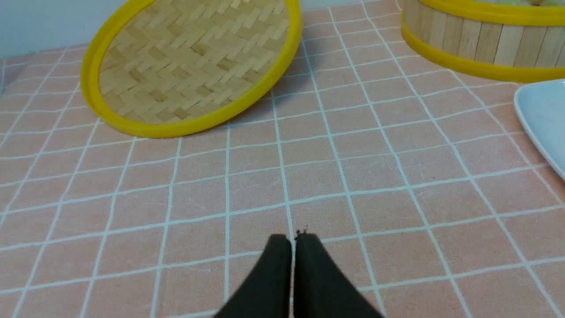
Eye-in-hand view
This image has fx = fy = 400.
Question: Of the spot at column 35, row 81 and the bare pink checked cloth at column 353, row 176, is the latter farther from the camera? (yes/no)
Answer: No

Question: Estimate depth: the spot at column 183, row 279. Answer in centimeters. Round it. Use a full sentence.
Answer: Measured from the camera, the spot at column 183, row 279 is 27 centimeters away.

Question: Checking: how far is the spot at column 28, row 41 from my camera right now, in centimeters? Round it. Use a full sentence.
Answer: Relative to the camera, the spot at column 28, row 41 sits at a depth of 57 centimeters.

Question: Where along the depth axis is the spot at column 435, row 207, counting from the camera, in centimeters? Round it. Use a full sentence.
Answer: The camera is separated from the spot at column 435, row 207 by 29 centimeters.

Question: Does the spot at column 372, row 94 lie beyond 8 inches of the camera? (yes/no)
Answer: Yes

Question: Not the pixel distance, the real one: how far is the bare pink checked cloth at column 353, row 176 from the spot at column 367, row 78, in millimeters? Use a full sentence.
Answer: Between the bare pink checked cloth at column 353, row 176 and the spot at column 367, row 78, the distance is 154 millimeters.

